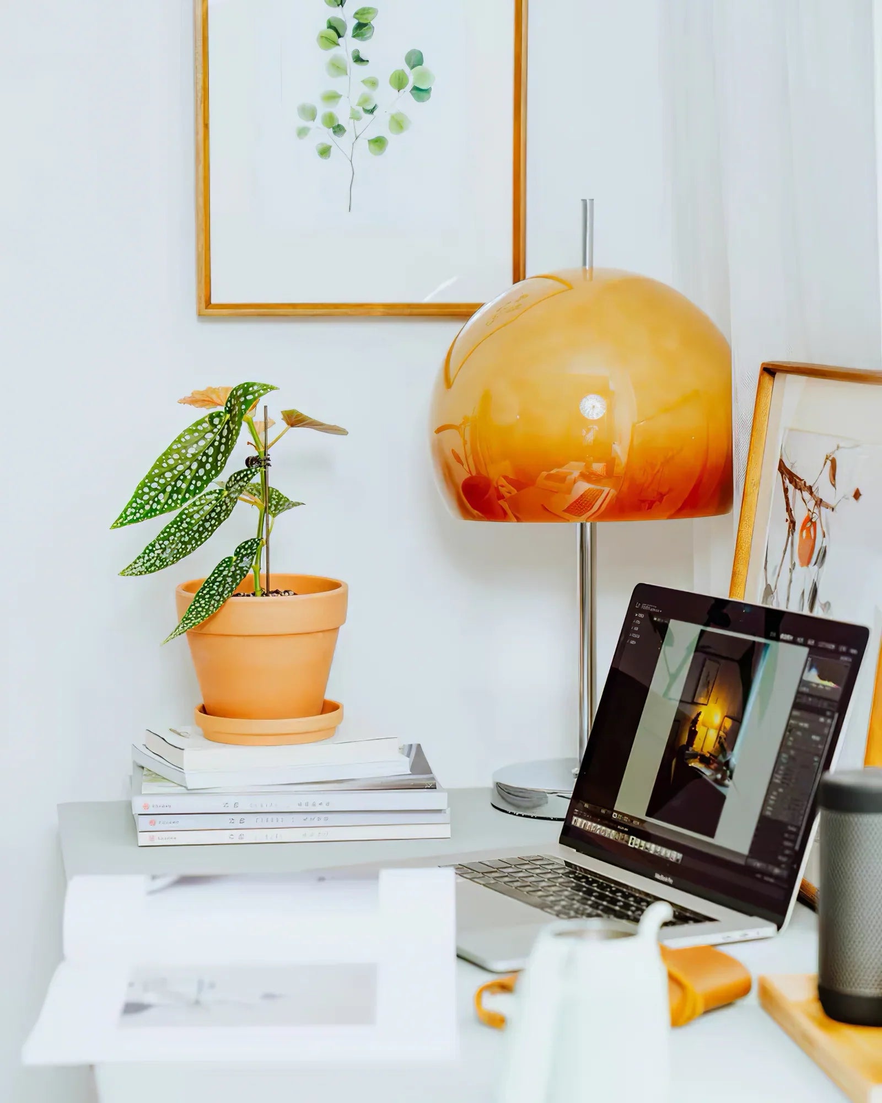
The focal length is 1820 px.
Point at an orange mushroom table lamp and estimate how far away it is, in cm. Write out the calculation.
Location: (581, 438)
Edges: (532, 813), (585, 204)
Span in the image = sqrt((585 - 532)**2 + (813 - 204)**2) = 611 px
Physical span ~ 52.6 cm
Depth = focal length * physical span / span in the image = 1820 * 52.6 / 611 = 156.7 cm
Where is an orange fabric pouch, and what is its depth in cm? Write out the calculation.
Location: (684, 984)
Edges: (475, 1001), (748, 977)
Span in the image = sqrt((748 - 475)**2 + (1001 - 977)**2) = 274 px
Physical span ~ 18.9 cm
Depth = focal length * physical span / span in the image = 1820 * 18.9 / 274 = 125.5 cm
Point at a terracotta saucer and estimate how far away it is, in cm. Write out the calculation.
Location: (270, 728)
Edges: (202, 730), (338, 722)
Span in the image = sqrt((338 - 202)**2 + (730 - 722)**2) = 136 px
Physical span ~ 12.3 cm
Depth = focal length * physical span / span in the image = 1820 * 12.3 / 136 = 164.6 cm
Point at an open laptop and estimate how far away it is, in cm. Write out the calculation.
Location: (682, 781)
Edges: (507, 969), (828, 622)
Span in the image = sqrt((828 - 507)**2 + (969 - 622)**2) = 473 px
Physical span ~ 37.2 cm
Depth = focal length * physical span / span in the image = 1820 * 37.2 / 473 = 143.1 cm
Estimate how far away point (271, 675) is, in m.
1.616
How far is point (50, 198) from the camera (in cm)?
180.1
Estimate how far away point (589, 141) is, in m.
1.866
